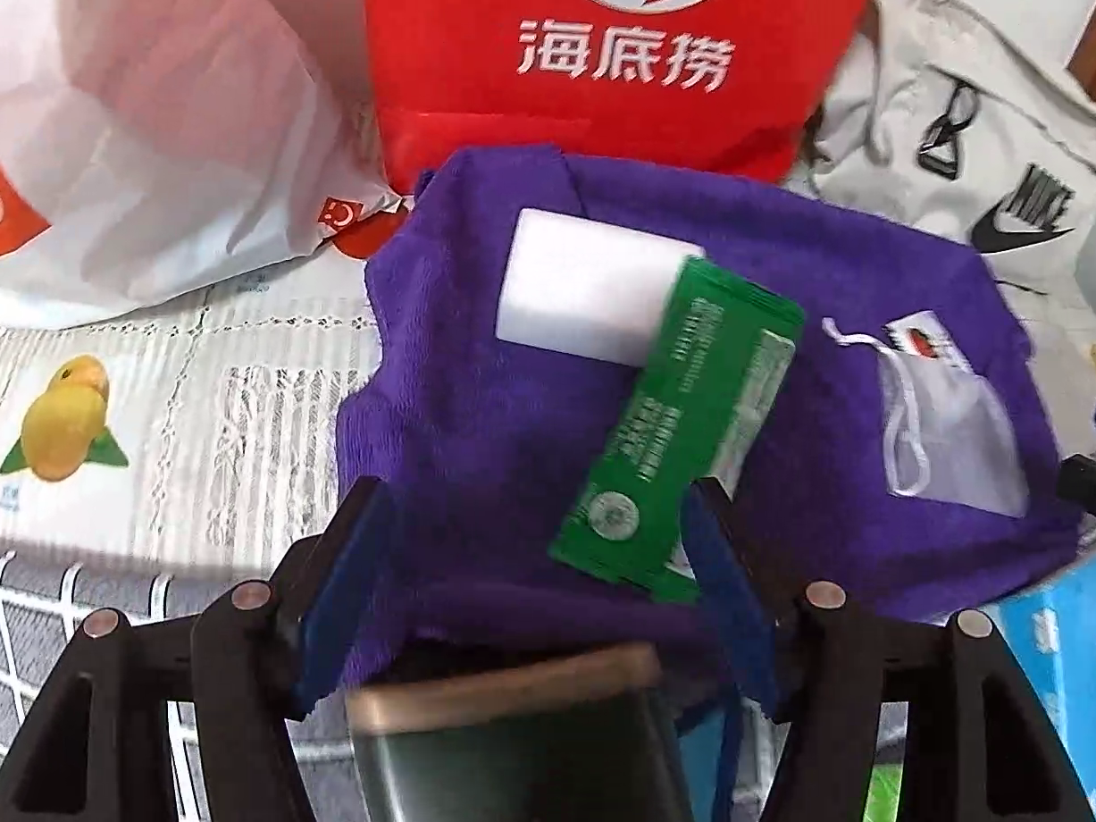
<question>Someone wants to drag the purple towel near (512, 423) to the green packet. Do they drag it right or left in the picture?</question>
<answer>right</answer>
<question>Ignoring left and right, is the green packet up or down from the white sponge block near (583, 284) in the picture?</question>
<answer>down</answer>
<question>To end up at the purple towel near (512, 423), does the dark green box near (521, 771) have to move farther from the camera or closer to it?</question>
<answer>farther</answer>
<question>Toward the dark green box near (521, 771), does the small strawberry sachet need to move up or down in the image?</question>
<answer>down</answer>
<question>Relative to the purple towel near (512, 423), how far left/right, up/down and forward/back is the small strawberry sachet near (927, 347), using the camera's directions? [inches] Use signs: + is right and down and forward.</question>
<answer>(+9.0, -1.1, +1.8)</answer>
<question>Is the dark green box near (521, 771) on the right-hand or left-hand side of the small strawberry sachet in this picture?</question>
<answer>left</answer>
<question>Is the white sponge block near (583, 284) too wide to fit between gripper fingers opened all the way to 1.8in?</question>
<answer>yes</answer>
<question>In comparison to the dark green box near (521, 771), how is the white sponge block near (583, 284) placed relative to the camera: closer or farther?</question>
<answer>farther</answer>
